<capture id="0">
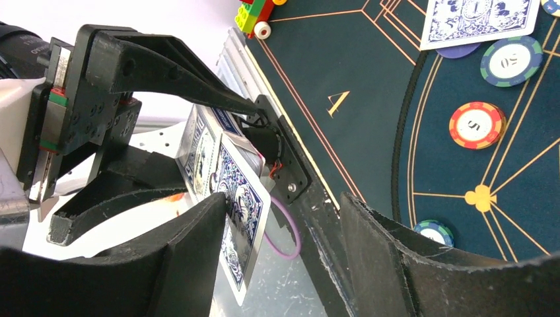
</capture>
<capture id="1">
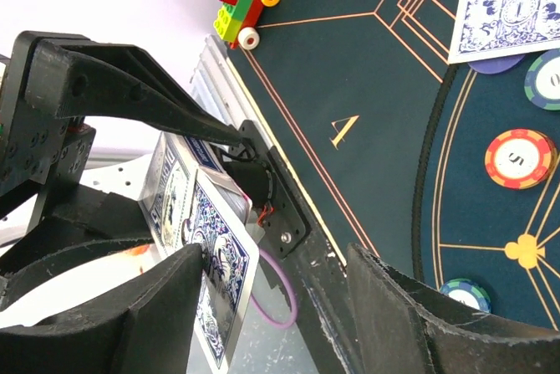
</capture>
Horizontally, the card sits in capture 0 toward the right.
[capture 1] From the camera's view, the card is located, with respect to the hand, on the right.
